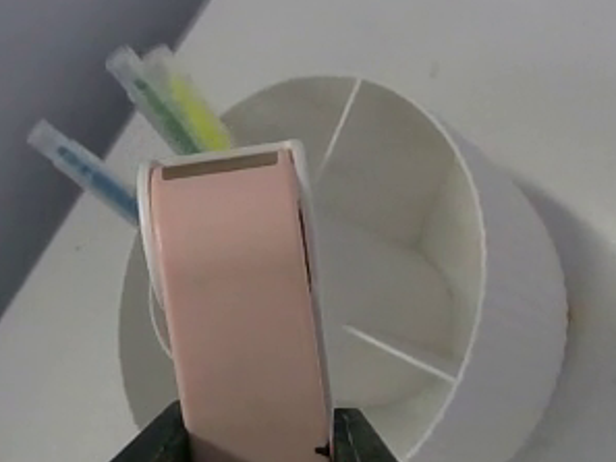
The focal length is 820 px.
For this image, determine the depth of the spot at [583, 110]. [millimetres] 316 millimetres.
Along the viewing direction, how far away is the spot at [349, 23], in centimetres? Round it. 40 centimetres.
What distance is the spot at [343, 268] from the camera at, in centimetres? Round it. 24 centimetres.
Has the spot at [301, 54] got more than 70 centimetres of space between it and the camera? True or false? False.
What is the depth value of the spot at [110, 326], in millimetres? 448 millimetres.
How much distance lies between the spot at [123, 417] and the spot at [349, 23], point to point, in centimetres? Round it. 23 centimetres.
